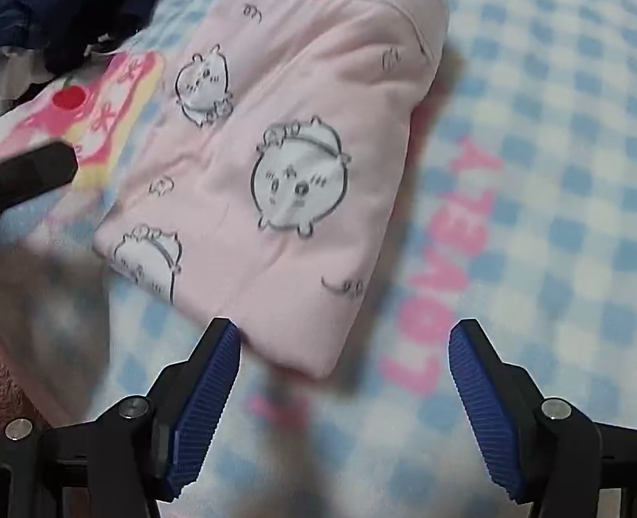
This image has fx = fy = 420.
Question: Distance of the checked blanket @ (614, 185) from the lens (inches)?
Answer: 5.4 inches

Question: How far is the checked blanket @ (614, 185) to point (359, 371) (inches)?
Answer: 5.0 inches

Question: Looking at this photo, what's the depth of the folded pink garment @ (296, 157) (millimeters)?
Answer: 143 millimeters

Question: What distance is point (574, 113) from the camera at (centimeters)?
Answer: 15.5 centimeters

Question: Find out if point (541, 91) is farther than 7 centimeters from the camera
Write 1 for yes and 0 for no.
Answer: 1

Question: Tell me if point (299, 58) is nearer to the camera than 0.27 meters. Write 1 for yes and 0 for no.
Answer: 1

